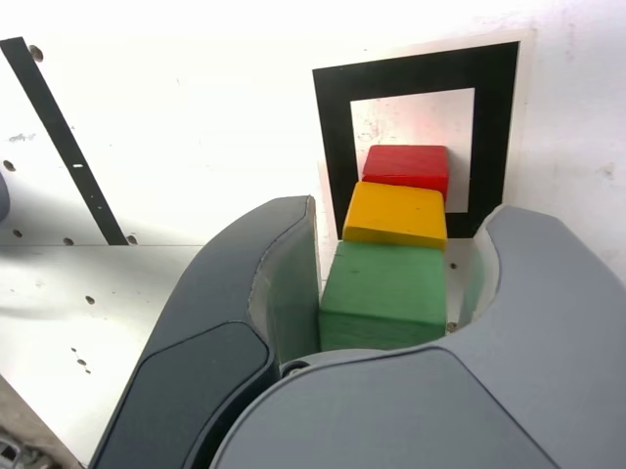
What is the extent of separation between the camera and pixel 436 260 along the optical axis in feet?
0.447

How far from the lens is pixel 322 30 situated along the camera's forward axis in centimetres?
18.7

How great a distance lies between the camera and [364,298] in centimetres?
12.5

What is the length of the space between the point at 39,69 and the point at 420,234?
24.9cm

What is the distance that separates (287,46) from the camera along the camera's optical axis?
0.194 metres

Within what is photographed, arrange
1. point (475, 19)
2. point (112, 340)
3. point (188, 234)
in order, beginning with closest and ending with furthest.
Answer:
point (475, 19) < point (188, 234) < point (112, 340)

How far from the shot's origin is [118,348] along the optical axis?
1.277ft

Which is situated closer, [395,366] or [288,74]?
[395,366]

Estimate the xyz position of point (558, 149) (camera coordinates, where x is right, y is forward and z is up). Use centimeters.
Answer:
(12.6, 19.1, 4.4)

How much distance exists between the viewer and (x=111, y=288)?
0.337m

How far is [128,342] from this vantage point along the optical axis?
1.243ft

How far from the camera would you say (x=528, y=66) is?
0.175m

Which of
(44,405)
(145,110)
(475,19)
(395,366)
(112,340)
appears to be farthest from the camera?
(44,405)

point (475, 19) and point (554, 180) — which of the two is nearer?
point (475, 19)

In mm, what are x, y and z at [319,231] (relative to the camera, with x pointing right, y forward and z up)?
(6, 253, 3)

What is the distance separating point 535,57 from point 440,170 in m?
0.067

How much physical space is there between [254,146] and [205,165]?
0.124ft

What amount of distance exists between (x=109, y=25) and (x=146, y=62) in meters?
0.026

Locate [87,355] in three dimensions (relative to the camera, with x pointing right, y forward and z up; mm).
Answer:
(-242, 411, -131)

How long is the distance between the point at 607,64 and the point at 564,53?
1.9cm

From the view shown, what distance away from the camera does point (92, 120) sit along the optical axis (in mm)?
245

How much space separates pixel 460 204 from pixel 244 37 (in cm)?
15.0

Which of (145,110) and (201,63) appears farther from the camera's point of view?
(145,110)
